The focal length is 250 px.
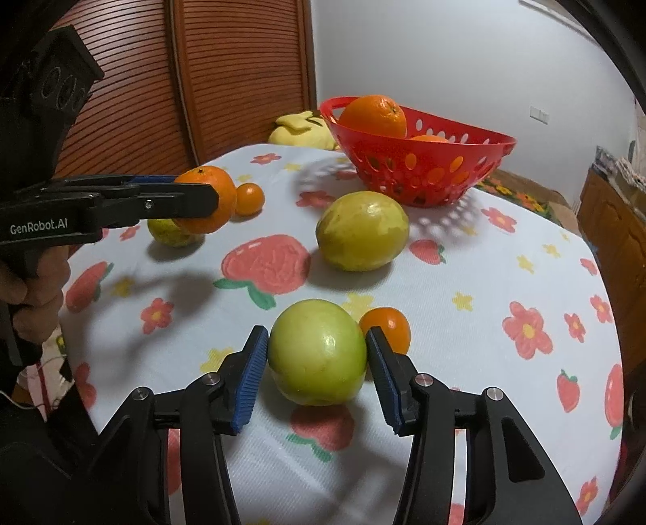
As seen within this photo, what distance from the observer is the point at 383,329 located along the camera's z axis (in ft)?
0.417

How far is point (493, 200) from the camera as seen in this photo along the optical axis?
283mm

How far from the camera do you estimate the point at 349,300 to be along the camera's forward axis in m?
0.175

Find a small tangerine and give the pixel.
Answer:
(387, 327)

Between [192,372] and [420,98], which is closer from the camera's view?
[192,372]

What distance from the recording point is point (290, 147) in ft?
1.438

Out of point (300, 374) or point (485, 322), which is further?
point (485, 322)

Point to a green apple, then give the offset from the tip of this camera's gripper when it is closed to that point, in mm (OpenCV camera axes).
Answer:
(317, 351), offset (-1, -2, -32)

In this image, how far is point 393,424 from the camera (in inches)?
2.59

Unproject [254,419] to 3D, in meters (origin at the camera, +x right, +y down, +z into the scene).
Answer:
(-0.035, 0.084, 0.116)

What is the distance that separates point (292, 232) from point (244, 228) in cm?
5.2

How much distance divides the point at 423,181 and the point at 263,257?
0.167m

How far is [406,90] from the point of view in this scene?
1541 mm

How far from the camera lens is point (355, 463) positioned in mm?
97

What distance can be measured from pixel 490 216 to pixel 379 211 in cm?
20.2

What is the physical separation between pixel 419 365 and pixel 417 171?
16.5 centimetres

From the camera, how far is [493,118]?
4.231ft

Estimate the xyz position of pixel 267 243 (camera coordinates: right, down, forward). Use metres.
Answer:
(-0.046, -0.022, 0.227)

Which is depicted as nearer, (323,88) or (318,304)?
(318,304)
